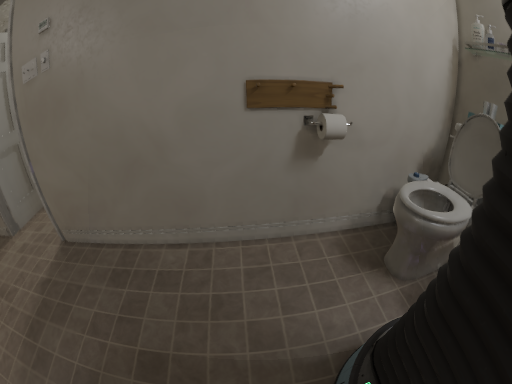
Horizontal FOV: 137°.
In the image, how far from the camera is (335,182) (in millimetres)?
1105

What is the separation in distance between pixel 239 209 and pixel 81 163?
93.9 cm

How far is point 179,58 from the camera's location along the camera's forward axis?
2.415 ft

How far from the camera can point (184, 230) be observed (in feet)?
3.816

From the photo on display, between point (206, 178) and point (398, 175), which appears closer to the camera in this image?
point (206, 178)

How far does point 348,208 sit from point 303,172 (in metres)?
0.402

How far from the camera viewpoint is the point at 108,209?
1056 mm

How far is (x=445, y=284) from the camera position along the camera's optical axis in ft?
0.771

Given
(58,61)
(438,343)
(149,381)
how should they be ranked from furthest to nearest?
(58,61)
(149,381)
(438,343)

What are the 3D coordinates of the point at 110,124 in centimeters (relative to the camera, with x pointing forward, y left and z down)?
(82.9, 70.0, -32.5)

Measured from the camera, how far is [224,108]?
86.9 centimetres

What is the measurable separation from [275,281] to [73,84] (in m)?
1.415

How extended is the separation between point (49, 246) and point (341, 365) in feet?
6.546

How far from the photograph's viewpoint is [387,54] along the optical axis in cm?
76.8

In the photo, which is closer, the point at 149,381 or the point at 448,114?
the point at 149,381

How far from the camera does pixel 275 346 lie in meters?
0.676

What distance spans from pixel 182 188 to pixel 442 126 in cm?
164.2

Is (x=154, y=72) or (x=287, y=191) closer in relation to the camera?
(x=154, y=72)

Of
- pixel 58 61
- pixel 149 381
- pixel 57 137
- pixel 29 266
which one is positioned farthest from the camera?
pixel 29 266

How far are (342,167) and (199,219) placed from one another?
2.695 ft

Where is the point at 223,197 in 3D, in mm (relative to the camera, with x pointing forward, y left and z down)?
(1087, 167, 28)

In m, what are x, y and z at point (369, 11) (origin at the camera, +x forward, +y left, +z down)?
(0.656, -0.540, -0.859)

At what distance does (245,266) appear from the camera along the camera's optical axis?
3.462 feet
